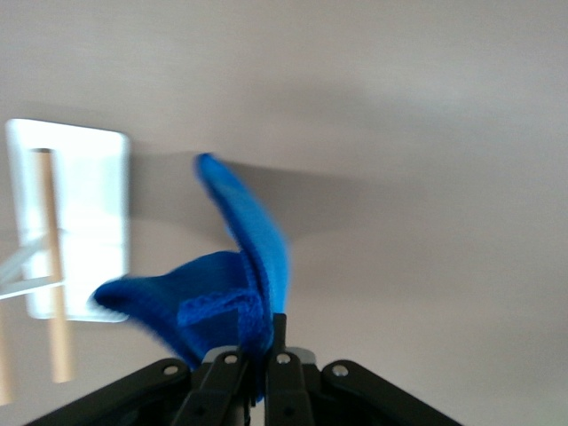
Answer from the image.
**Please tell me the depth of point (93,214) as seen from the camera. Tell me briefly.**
The z-distance from the camera to point (93,214) is 38.1 cm.

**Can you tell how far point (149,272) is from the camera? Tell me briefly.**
The z-distance from the camera to point (149,272) is 42.0 cm.

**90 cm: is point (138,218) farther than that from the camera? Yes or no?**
no

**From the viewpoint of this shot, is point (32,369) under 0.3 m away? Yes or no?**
no

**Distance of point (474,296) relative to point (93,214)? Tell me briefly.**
The 3D distance between point (93,214) and point (474,296) comes to 51.7 cm.

